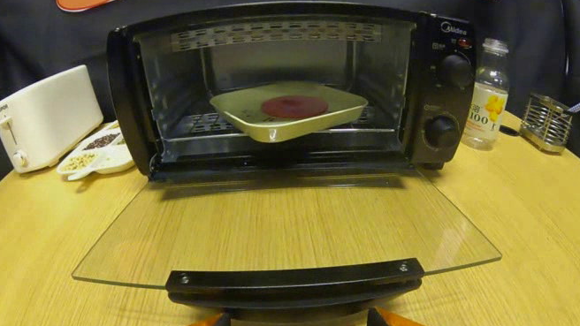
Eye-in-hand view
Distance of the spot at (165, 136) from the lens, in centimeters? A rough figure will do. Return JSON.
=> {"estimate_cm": 26}
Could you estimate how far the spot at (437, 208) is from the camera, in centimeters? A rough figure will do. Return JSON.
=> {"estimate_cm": 22}
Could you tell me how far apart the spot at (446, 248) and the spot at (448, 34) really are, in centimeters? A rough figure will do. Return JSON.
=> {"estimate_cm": 20}
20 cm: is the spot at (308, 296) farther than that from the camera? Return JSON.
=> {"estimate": false}
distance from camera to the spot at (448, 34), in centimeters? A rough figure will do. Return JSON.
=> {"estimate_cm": 19}
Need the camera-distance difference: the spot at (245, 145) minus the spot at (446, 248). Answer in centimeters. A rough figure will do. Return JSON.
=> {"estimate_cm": 8}
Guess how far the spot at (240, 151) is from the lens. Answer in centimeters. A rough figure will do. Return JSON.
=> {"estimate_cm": 25}
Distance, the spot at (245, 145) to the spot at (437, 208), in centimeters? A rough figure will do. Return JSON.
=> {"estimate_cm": 18}
